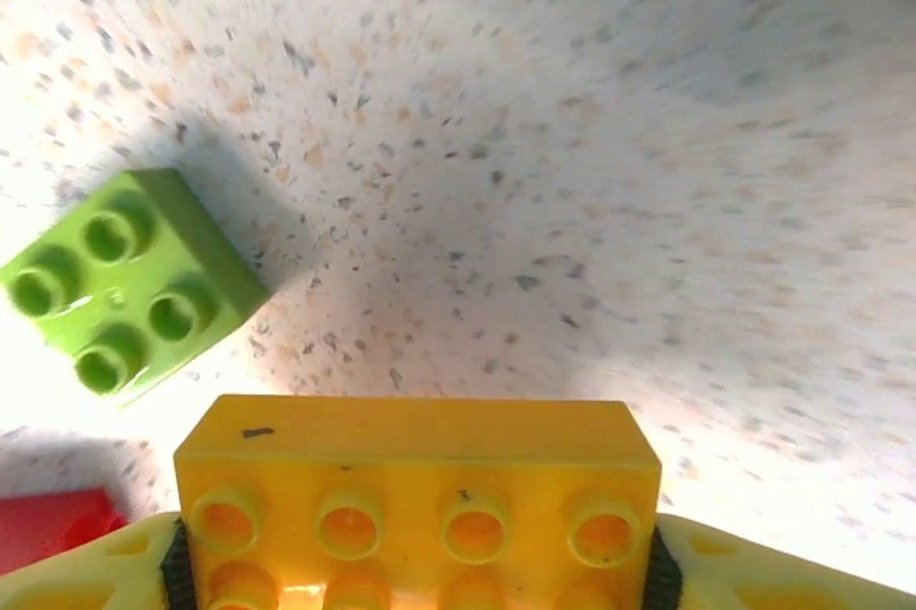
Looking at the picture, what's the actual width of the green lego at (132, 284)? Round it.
approximately 3 cm
